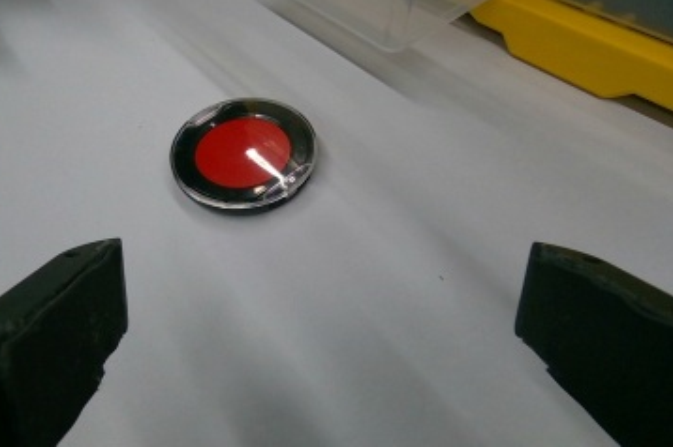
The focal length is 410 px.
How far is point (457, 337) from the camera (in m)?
0.131
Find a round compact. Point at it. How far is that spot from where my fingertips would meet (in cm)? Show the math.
Where the fingertips would meet: at (311, 245), depth ≈ 11.2 cm
Round compact: at (243, 154), depth ≈ 17.1 cm
Forward = object depth - fingertip depth = 17.1 - 11.2 = 5.9 cm
Right of the fingertips ≈ -2.4 cm
Down from the fingertips ≈ -3.4 cm
Total distance = √(forward² + right² + down²) = √(5.9² + (-2.4)² + (-3.4)²) = 7.2 cm
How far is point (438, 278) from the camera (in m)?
0.143
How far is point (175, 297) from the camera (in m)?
0.144
